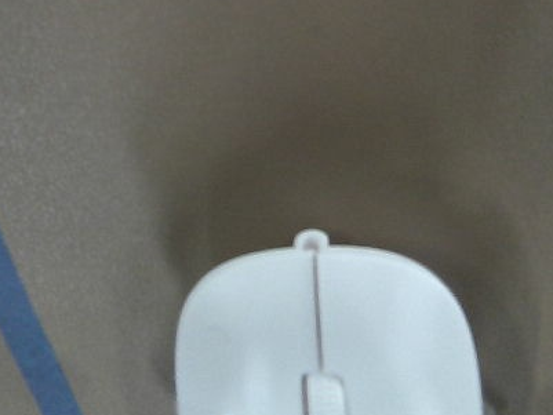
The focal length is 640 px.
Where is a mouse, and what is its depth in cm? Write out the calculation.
Pixel: (326, 350)
Edges: (175, 338), (473, 338)
Size in pixels = 473 - 175 = 298 px
Physical size ≈ 5.6 cm
Distance = focal length · physical size / size in pixels = 640 · 5.6 / 298 = 12.0 cm
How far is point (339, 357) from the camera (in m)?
0.12
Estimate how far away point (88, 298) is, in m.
0.14
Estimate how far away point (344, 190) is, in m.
0.12
